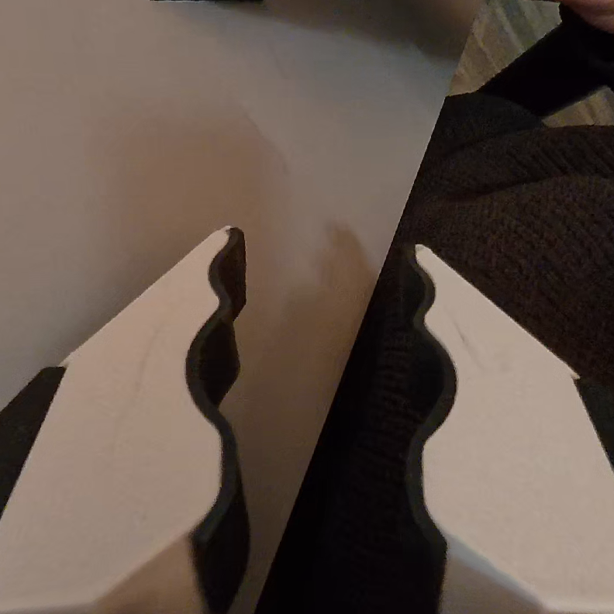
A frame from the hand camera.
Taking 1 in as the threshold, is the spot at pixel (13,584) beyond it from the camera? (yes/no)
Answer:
yes
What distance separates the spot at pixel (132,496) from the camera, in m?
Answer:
0.076 m
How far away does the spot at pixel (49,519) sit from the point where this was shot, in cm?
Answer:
7.3 cm
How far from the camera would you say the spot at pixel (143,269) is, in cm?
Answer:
17.0 cm
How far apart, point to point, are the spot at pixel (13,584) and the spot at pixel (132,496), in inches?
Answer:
0.6 in
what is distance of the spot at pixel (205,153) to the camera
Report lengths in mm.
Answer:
190 mm
